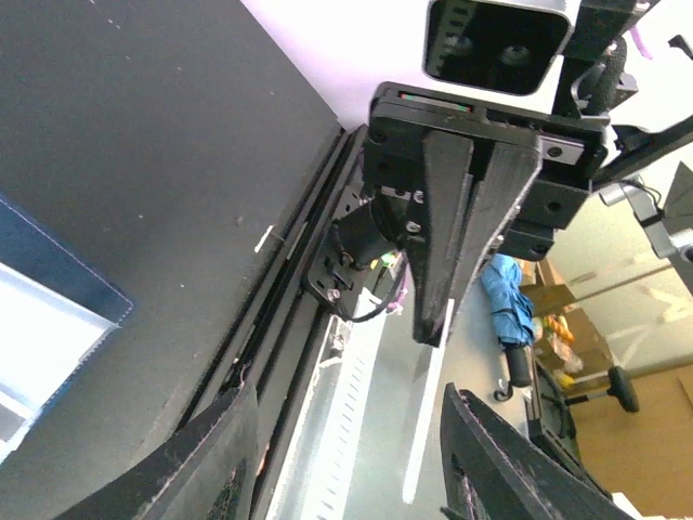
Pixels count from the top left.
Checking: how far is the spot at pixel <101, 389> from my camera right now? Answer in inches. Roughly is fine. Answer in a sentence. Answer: Looking through the camera, the spot at pixel <101, 389> is about 10 in away.
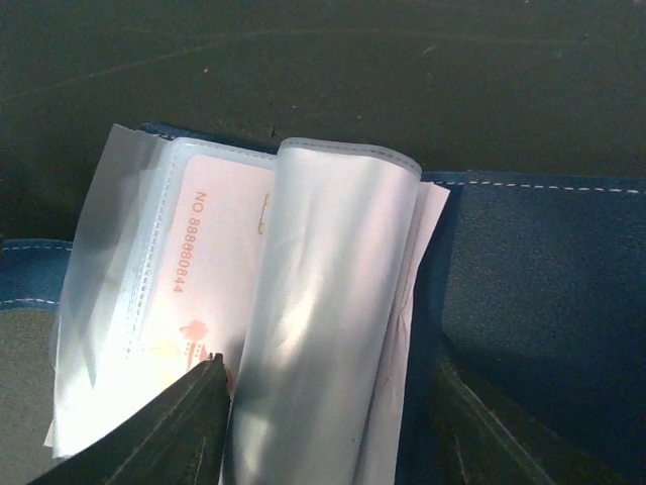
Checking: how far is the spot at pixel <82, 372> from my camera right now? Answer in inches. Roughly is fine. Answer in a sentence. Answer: Looking through the camera, the spot at pixel <82, 372> is about 4 in away.
